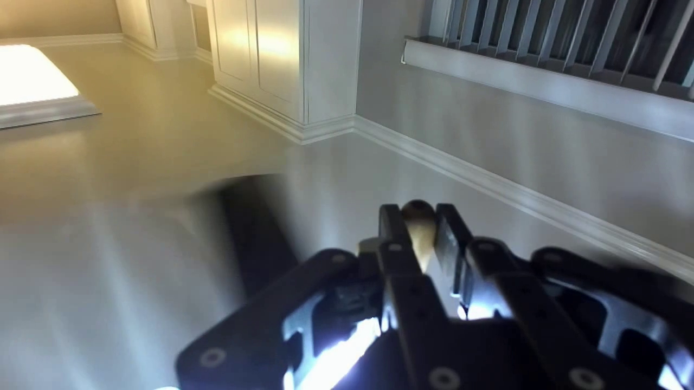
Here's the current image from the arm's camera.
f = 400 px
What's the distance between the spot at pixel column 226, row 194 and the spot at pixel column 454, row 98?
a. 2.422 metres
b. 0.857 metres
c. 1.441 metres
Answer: b
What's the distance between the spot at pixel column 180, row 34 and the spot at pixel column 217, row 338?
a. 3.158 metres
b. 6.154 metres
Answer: a
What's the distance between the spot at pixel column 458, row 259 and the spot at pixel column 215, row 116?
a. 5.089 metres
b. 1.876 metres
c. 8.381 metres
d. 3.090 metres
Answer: b
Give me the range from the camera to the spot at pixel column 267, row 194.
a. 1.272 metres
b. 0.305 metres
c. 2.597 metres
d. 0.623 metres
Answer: a
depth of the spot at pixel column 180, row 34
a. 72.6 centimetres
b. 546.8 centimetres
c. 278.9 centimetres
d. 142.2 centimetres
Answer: c
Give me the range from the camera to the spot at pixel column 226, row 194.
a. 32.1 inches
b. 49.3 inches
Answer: b
